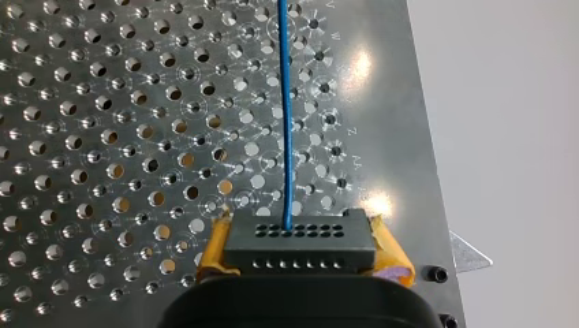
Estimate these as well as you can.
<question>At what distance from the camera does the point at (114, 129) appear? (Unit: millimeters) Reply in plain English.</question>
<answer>The depth of the point at (114, 129) is 241 millimeters.</answer>
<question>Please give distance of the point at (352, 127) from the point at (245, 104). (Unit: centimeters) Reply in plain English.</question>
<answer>Measured in 3D, the distance from the point at (352, 127) to the point at (245, 104) is 6.8 centimeters.</answer>
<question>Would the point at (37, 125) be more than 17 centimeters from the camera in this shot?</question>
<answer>Yes.</answer>
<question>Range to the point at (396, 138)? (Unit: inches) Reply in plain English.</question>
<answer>The point at (396, 138) is at a depth of 10.2 inches.</answer>
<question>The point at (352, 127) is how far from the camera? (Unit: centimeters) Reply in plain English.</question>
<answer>Relative to the camera, the point at (352, 127) sits at a depth of 25.6 centimeters.</answer>
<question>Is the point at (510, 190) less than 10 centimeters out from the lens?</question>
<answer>No.</answer>
